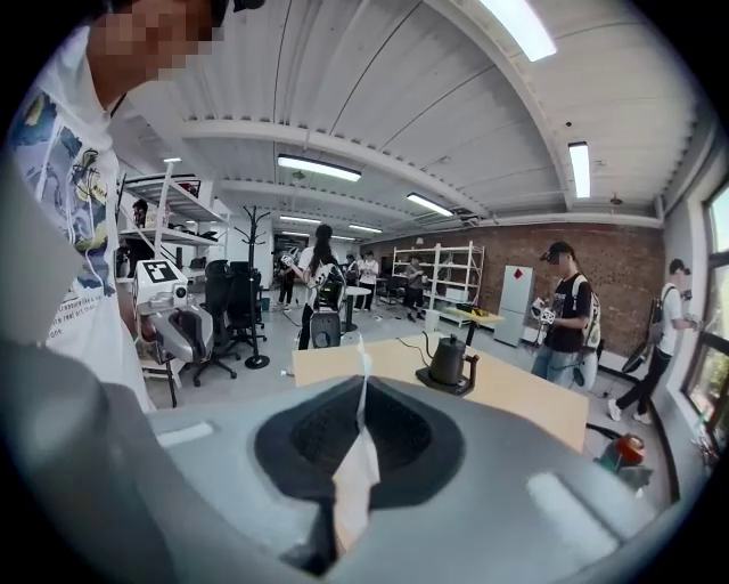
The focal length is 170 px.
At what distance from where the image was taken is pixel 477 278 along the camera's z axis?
3605 mm

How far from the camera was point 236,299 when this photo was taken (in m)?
1.72

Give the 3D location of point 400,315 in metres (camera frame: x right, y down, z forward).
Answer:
(0.888, 0.625, 4.373)

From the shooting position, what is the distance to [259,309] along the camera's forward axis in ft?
6.58

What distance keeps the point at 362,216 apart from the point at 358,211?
1.019 ft

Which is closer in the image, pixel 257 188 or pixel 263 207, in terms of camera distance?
pixel 257 188

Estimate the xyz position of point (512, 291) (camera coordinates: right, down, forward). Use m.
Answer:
(2.666, 0.003, 2.595)

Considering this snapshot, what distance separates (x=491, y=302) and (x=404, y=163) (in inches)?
130.26

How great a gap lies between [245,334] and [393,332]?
8.009 feet

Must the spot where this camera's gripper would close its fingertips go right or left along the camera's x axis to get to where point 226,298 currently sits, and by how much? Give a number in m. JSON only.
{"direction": "left", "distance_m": 1.396}

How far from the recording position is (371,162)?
2084mm

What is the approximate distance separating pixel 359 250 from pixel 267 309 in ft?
11.14

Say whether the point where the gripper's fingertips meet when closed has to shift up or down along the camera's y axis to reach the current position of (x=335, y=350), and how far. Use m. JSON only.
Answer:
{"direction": "down", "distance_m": 0.248}

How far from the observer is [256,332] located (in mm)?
2477

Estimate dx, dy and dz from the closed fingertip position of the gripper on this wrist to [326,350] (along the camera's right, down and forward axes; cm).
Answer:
(-19.3, 24.7, 72.4)

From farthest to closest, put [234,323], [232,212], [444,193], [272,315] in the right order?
[232,212]
[272,315]
[444,193]
[234,323]

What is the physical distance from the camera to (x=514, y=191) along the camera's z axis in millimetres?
2241

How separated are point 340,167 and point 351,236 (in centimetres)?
333.8

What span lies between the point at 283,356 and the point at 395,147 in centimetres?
312.7

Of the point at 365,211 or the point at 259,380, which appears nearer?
the point at 259,380

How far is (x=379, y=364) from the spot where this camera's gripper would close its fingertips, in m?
0.70

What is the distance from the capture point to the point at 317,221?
4656mm

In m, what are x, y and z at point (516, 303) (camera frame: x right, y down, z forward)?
(2.708, 0.229, 2.515)

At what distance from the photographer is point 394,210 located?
437.7 cm

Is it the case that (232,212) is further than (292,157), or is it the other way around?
(232,212)

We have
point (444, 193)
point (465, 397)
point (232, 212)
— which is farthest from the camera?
point (232, 212)

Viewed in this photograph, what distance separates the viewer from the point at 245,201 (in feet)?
12.53
